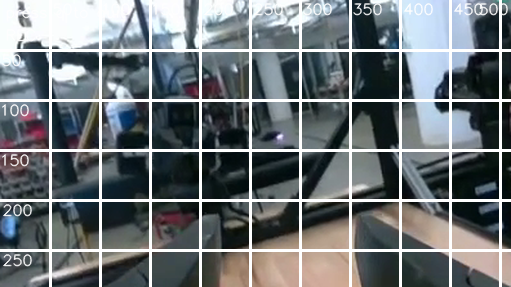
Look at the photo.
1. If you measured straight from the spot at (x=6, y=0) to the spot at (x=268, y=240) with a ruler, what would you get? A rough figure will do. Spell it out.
four thousand one hundred fifty-one millimetres
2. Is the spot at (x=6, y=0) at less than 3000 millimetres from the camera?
no
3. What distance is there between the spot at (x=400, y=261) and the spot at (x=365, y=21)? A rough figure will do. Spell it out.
seven hundred thirty-nine millimetres
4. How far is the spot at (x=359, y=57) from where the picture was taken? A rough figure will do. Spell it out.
seven hundred sixty-nine millimetres
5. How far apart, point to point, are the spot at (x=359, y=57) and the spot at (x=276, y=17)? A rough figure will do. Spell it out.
three thousand seven hundred one millimetres
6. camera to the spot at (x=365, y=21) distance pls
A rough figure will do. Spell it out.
seven hundred fifty-eight millimetres
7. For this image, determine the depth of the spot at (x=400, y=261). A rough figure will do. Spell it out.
eighty millimetres
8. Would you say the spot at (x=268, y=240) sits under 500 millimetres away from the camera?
no
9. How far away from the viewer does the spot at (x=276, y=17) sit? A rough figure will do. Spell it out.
four thousand two hundred ninety-six millimetres
